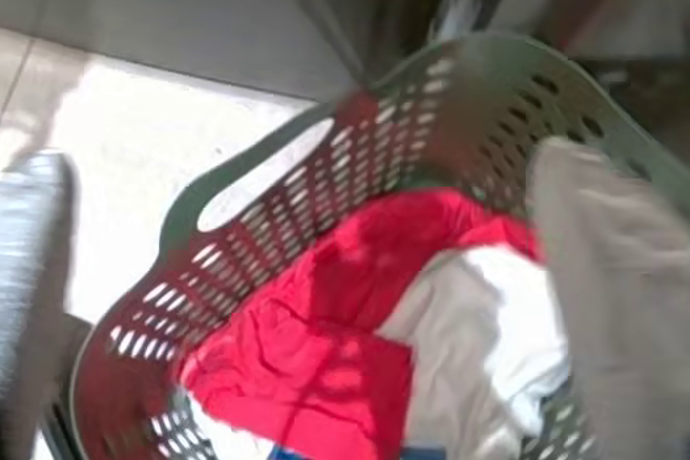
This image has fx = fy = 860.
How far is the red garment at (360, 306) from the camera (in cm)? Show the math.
True size ≈ 24.3 cm
Endpoints: (268, 438), (444, 188)
Size in pixels = √((444 - 268)² + (438 - 188)²) = 306 px
Depth = focal length × true size / size in pixels = 860 × 24.3 / 306 = 68.3 cm
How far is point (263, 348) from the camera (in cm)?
68.2
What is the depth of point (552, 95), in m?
0.521
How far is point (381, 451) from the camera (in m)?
0.669
